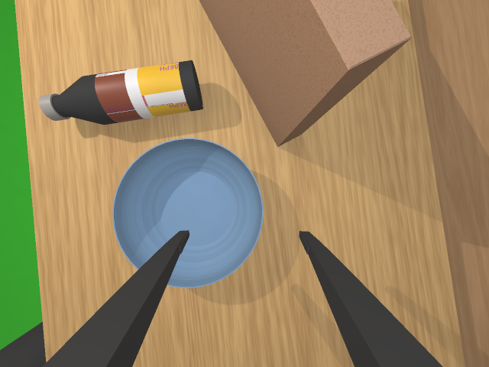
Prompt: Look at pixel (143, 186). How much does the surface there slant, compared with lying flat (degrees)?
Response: 47

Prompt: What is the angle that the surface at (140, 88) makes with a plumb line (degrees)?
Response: 73

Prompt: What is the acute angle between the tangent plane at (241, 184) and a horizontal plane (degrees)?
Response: 46

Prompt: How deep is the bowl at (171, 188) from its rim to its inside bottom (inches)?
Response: 1.7

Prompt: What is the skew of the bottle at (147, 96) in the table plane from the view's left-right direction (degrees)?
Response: 10

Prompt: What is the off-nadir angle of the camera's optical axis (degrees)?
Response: 3

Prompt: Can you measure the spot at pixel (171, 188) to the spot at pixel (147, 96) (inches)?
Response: 4.5

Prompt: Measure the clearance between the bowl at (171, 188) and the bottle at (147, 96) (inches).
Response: 1.7

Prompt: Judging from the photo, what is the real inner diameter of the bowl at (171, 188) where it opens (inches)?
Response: 6.6

